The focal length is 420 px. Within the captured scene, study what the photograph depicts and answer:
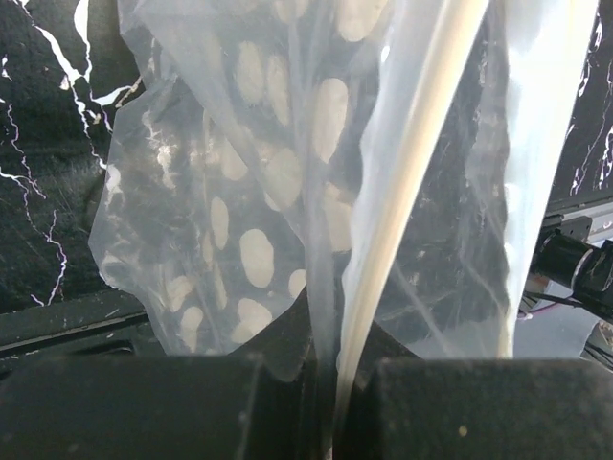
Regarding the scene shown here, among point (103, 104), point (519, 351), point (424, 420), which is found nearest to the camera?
point (424, 420)

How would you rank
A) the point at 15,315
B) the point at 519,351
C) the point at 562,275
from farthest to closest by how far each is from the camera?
the point at 519,351, the point at 562,275, the point at 15,315

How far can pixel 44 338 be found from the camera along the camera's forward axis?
0.286 meters

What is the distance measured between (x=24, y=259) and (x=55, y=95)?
0.101m

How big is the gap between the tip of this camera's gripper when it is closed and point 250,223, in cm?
7.4

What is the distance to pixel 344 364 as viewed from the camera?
7.7 cm

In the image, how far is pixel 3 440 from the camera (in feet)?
0.102

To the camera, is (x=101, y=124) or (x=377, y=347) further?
(x=101, y=124)

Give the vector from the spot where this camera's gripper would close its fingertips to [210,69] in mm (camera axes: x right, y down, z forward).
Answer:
(-51, -91, 39)

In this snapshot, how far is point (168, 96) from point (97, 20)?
5.2 cm

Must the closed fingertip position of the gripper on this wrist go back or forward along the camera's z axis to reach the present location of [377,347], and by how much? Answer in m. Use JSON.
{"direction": "back", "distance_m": 0.066}

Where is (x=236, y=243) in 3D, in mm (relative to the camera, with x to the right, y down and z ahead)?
(-35, 7, 215)

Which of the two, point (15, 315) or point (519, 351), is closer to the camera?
point (15, 315)

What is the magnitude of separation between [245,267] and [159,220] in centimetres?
10.6

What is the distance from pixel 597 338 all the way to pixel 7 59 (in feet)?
3.005

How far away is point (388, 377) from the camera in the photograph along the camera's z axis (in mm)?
34

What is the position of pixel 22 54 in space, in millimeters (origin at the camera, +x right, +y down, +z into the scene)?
(-149, -93, 228)

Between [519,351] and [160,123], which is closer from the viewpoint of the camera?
[160,123]

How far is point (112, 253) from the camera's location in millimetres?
286

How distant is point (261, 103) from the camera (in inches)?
7.32

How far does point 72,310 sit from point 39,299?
21 mm

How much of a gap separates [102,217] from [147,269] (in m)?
0.048

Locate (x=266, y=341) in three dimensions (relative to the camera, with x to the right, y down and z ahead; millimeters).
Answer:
(-8, 24, 88)

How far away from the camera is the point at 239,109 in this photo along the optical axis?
0.191 metres

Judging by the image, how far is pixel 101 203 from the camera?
0.890ft

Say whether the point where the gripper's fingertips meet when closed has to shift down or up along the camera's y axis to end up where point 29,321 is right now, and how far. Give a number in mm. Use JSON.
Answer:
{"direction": "down", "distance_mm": 40}

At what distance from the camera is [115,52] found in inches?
9.68
